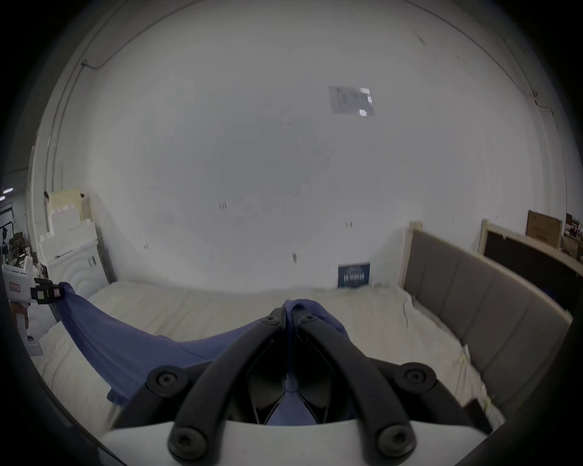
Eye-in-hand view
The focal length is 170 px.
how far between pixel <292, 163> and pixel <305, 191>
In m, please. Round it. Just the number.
0.14
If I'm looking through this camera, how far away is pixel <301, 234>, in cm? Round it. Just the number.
82
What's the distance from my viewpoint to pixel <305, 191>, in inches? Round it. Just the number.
30
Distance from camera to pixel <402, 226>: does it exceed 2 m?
No
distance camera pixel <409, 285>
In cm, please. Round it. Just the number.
65
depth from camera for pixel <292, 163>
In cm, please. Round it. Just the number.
74
